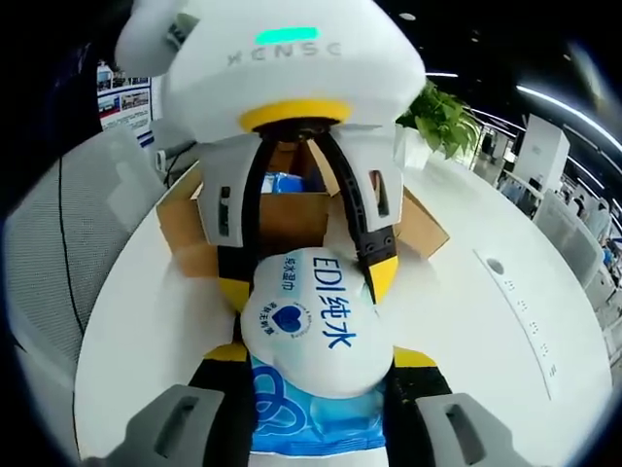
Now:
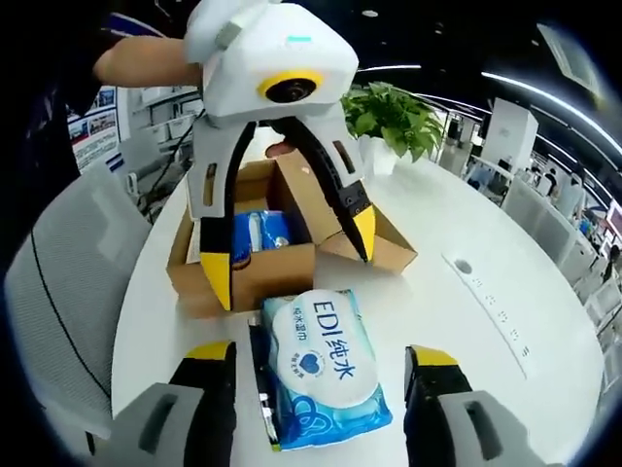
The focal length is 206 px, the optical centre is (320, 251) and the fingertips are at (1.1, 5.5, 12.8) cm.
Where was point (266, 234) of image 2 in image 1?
[277, 189]
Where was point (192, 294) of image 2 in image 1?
[184, 244]
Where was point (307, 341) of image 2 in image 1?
[293, 292]
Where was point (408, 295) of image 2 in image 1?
[434, 282]
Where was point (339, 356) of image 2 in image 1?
[335, 317]
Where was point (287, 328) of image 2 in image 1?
[270, 275]
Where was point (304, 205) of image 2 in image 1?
[325, 169]
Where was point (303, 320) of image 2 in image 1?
[295, 270]
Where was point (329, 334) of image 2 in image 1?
[327, 289]
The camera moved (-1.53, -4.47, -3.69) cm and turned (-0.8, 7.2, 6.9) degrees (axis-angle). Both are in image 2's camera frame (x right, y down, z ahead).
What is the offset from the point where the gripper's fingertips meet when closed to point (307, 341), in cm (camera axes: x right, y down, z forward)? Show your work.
In image 1: (293, 292)
Lens distortion: too large to triangulate
Depth by eye: about 14.5 cm
Right of the camera: about -1.0 cm
Down from the camera: about 6.9 cm
Offset = (right, down, depth) - fingertips = (-1.0, 6.9, 14.5) - (1.1, 5.5, 12.8) = (-2.1, 1.4, 1.7) cm
Between the fingers? no
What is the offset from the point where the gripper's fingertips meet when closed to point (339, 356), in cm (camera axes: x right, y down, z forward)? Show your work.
In image 1: (335, 317)
Lens distortion: too large to triangulate
Depth by eye: about 13.8 cm
Right of the camera: about 1.4 cm
Down from the camera: about 7.8 cm
Offset = (right, down, depth) - fingertips = (1.4, 7.8, 13.8) - (1.1, 5.5, 12.8) = (0.3, 2.3, 1.0) cm
Between the fingers? no
